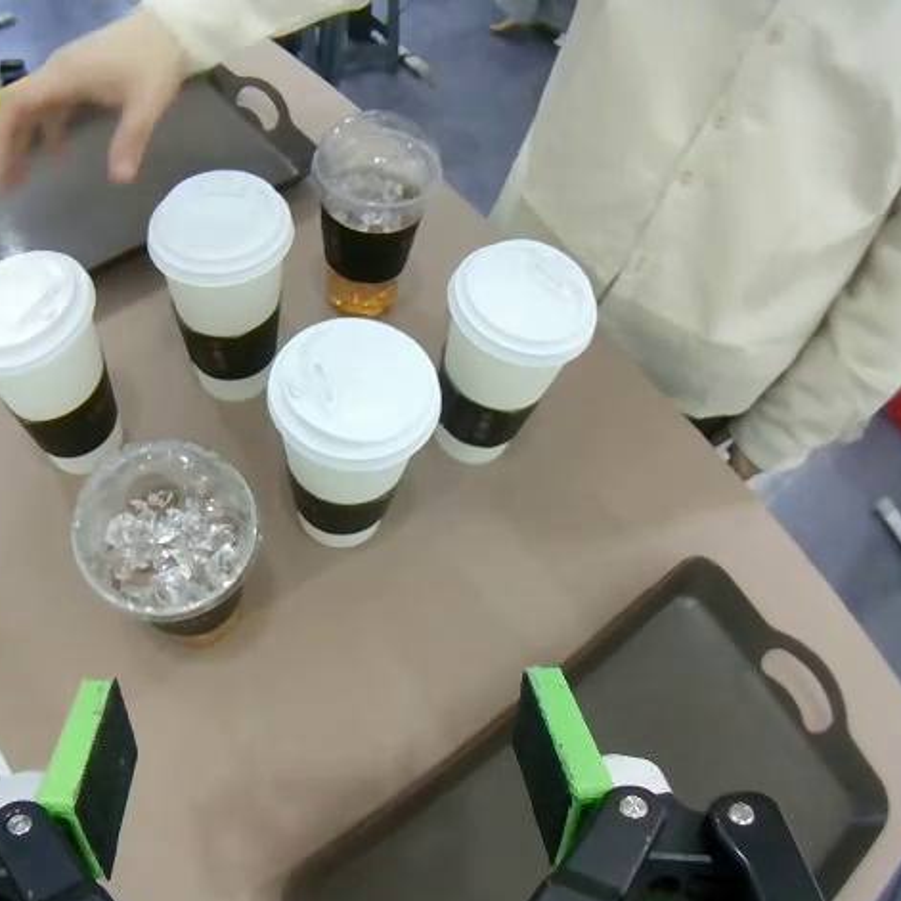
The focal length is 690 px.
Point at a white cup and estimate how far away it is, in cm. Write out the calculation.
Location: (352, 393)
Endpoints: (268, 384), (406, 463)
Size in the image = sqrt((406 - 268)**2 + (463 - 384)**2) = 159 px
Actual size ~ 8.1 cm
Distance = focal length * actual size / size in the image = 690 * 8.1 / 159 = 35.2 cm
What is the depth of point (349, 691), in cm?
43.9
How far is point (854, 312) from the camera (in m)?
0.485
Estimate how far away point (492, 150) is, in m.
2.077
